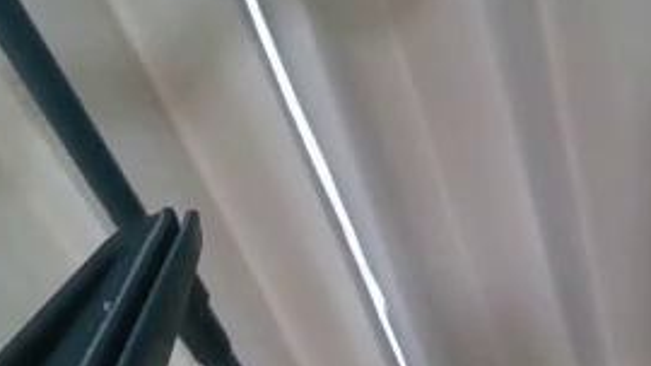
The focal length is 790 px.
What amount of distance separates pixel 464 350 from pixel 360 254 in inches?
8.31

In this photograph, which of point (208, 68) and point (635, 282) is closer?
point (208, 68)

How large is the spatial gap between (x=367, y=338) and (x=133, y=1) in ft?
1.453

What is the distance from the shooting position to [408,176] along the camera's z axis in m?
0.770

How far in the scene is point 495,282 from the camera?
0.858 m

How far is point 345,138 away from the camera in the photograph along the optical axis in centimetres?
73.9

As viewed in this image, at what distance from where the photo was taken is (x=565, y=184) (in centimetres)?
79.3

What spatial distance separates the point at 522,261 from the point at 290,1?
383mm

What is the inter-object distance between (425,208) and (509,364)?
0.926 ft

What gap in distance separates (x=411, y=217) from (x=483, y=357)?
0.245m

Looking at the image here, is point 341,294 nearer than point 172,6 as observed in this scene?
No

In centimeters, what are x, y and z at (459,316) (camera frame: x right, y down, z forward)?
(15.8, 15.5, 88.6)

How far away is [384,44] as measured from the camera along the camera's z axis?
27.23 inches

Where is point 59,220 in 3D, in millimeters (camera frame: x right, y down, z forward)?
(-238, 36, 743)

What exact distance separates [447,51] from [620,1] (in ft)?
0.532

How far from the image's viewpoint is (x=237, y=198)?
29.89 inches

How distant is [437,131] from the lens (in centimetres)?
74.4

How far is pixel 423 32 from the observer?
0.689 m

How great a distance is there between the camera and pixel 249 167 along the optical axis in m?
0.741

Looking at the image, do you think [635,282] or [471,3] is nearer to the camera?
[471,3]

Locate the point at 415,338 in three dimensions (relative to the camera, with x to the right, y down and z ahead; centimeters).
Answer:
(10.8, 18.2, 89.6)
